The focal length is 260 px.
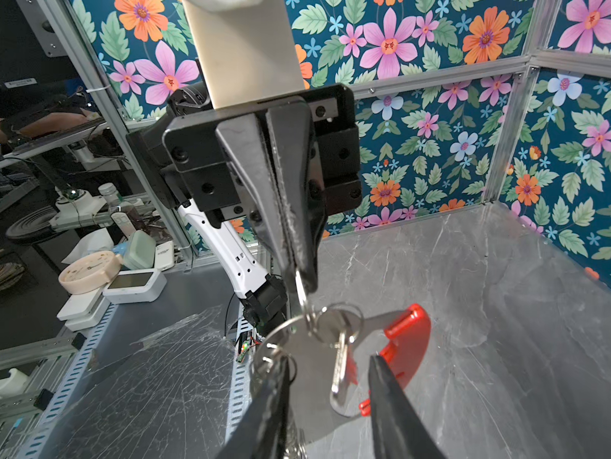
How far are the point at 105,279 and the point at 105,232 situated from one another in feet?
0.477

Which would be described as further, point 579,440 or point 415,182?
point 415,182

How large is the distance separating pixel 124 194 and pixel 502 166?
48.67 inches

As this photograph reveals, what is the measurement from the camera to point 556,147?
60.1 centimetres

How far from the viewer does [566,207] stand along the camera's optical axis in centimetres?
60.4

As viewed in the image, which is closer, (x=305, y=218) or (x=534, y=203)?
(x=305, y=218)

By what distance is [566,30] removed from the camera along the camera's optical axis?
1.733 ft

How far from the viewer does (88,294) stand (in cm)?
72.2

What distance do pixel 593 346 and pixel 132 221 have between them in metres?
1.245

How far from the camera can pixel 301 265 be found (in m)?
0.084

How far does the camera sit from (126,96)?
59.9cm

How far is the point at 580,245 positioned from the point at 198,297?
99.1cm

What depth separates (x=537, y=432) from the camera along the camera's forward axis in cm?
38.4

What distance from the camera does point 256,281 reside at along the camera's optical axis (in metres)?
0.509

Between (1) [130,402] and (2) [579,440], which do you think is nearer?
(2) [579,440]

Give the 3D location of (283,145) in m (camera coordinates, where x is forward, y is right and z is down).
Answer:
(0.110, -0.009, -0.034)

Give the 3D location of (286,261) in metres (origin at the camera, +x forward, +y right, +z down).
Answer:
(0.085, -0.005, 0.010)
